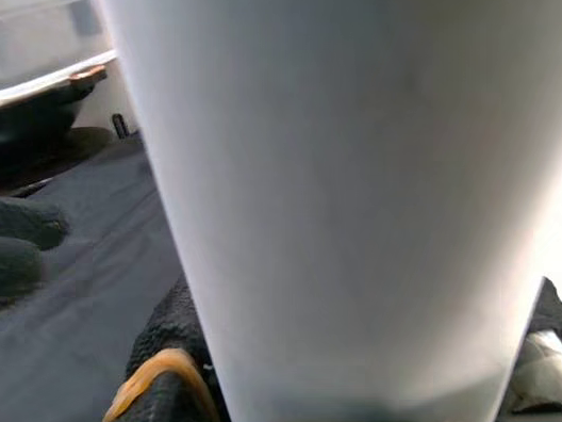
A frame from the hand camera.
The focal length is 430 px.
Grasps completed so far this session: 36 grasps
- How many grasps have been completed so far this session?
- 36 grasps
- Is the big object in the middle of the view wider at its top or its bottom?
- Wider at the top
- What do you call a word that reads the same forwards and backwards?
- It is called a palindrome.
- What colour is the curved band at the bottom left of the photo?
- The curved band is orange.
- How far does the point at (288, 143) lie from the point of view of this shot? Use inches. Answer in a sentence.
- It's about 1.7 in away.
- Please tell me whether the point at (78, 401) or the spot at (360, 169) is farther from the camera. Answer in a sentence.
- The point at (78, 401) is deeper.
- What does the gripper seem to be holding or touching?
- A smooth, tapered object
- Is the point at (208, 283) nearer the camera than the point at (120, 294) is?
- Yep
